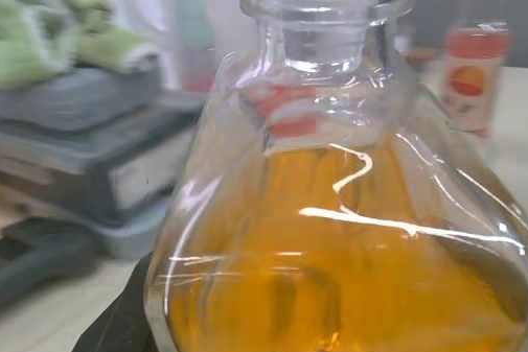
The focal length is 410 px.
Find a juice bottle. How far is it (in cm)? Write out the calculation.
Position in the image: (476, 25)
Opposite edges: (447, 36), (507, 50)
Apparent span = √((507 − 447)² + (50 − 36)²) = 62 px
True span ≈ 6.6 cm
Depth = focal length × true span ÷ apparent span = 410 × 6.6 ÷ 62 = 43.6 cm
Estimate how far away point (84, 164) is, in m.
0.305
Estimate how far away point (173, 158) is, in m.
0.369
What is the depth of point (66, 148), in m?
0.325
